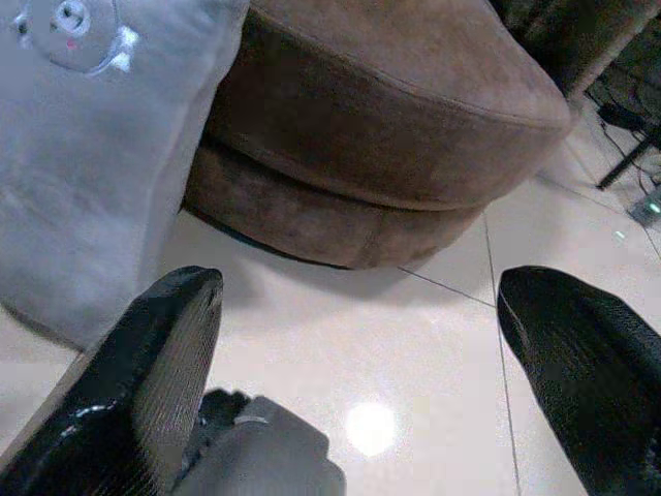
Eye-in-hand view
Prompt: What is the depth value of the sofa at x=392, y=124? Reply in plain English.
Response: The sofa at x=392, y=124 is at a depth of 16.6 in.

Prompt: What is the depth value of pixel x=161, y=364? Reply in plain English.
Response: Pixel x=161, y=364 is at a depth of 2.5 in.

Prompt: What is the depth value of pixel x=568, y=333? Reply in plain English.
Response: Pixel x=568, y=333 is at a depth of 2.9 in.

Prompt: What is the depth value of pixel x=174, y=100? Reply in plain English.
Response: Pixel x=174, y=100 is at a depth of 13.0 in.

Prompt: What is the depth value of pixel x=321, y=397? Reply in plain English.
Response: Pixel x=321, y=397 is at a depth of 21.2 in.

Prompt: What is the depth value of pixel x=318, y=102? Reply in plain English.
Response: Pixel x=318, y=102 is at a depth of 16.3 in.

